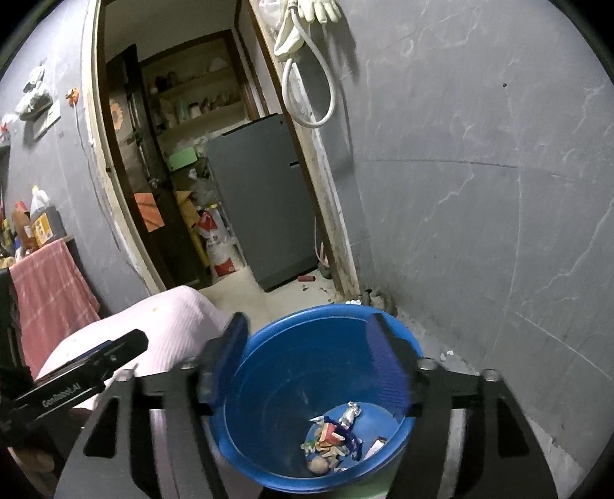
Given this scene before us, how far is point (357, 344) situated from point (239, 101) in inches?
80.86

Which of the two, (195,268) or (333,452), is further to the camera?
(195,268)

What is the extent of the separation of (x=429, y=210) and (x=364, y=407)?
1.608ft

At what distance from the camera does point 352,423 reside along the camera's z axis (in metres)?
0.386

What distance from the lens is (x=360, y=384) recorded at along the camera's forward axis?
400mm

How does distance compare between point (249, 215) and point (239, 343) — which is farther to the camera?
point (249, 215)

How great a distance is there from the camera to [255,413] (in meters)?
0.308

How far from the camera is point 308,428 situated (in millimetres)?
403

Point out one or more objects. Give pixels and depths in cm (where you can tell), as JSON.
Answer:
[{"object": "grey cabinet", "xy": [265, 200], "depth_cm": 111.9}, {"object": "red towel", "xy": [50, 288]}, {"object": "pink cushion", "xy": [169, 319], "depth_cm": 29.3}, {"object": "blue plastic basin", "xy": [292, 388], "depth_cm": 38.8}]

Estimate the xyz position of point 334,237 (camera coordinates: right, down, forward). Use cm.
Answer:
(11.3, -7.5, 90.6)

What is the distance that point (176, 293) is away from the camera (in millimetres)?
368

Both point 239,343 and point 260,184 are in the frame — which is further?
point 260,184

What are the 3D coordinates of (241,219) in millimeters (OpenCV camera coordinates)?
(-303, -179, 1104)

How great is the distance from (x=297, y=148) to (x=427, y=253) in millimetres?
592

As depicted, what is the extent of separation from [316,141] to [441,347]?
81.3cm

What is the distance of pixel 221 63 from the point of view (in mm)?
1453

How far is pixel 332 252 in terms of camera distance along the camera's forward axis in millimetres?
951

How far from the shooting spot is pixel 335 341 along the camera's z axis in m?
0.362
